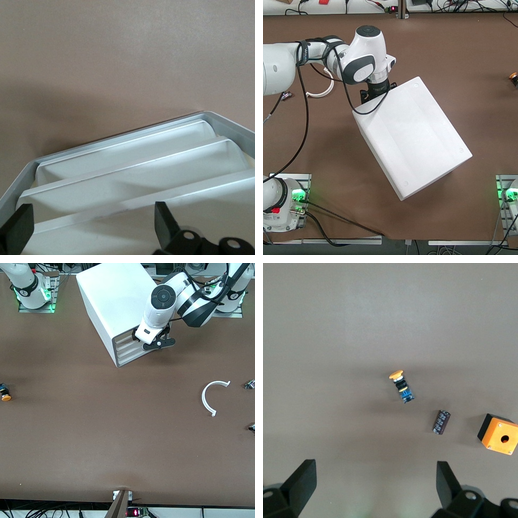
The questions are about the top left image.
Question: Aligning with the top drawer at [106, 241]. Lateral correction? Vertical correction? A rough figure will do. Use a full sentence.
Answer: In the plane normal to the approach direction, the tool must move to align with the top drawer at [106, 241] by 1cm to the right and 4cm down.

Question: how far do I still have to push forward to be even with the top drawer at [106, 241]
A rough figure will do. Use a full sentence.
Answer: In the pointing direction, the distance still to close between the jaws and the top drawer at [106, 241] is 1cm.

